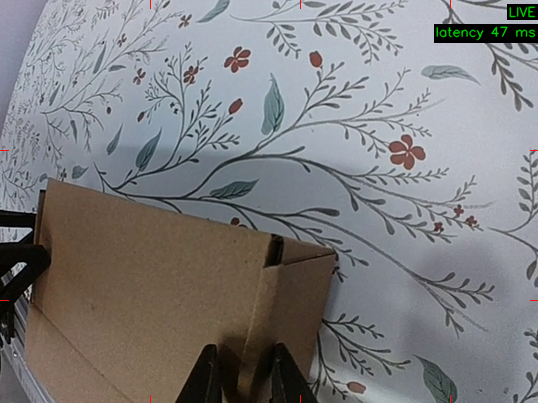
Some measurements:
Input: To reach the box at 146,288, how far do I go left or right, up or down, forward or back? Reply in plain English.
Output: Roughly 3.8 cm to the left, 0.5 cm up and 2.7 cm forward.
